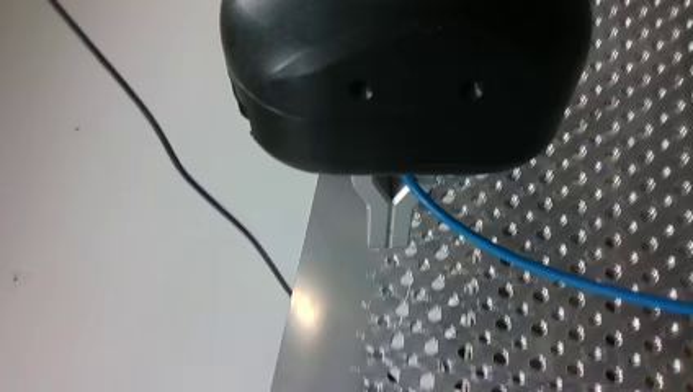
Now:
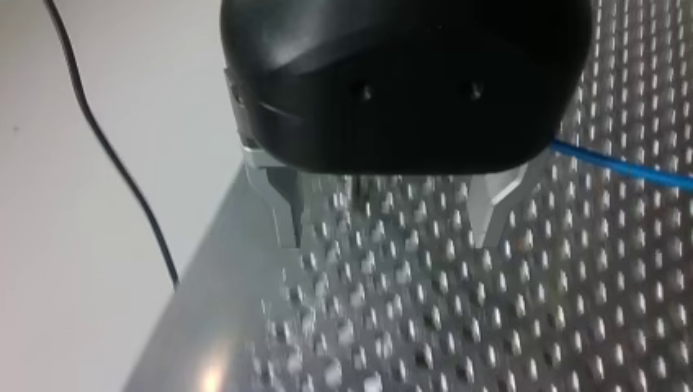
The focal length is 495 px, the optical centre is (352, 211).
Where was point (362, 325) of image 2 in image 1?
[446, 306]
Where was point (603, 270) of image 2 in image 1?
[650, 225]
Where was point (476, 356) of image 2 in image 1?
[545, 318]
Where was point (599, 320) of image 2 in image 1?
[648, 272]
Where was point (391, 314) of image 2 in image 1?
[469, 293]
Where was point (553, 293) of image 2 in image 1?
[606, 253]
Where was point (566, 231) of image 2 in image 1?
[613, 193]
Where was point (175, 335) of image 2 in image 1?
[302, 334]
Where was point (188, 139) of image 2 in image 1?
[266, 159]
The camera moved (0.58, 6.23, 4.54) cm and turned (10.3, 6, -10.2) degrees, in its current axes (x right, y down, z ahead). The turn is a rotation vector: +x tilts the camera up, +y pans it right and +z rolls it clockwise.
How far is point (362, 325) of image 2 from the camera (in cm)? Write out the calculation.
Match in image 1: (446, 306)
Lens distortion: small
With the camera's turn undone = (446, 306) rotated by (-10.3, -6, 10.2) degrees = (370, 412)
Parallax in y = 412 - 325 = 87 px
Pixels from centre = 412 - 211 = 201 px
Depth = (focal length × move down - pixels from centre × move ahead) / parallax = (495 × 6.23 - 201 × 4.54) / 87 = (3083.85 - 912.54) / 87 = 2171.31 / 87 = 25.0 cm
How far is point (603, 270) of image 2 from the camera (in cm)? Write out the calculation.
Match in image 1: (650, 225)
Lens distortion: small
With the camera's turn undone = (650, 225) rotated by (-10.3, -6, 10.2) degrees = (576, 359)
Parallax in y = 359 - 270 = 89 px
Pixels from centre = 359 - 211 = 148 px
Depth = (focal length × move down - pixels from centre × move ahead) / parallax = (495 × 6.23 - 148 × 4.54) / 89 = (3083.85 - 671.92) / 89 = 2411.93 / 89 = 27.1 cm
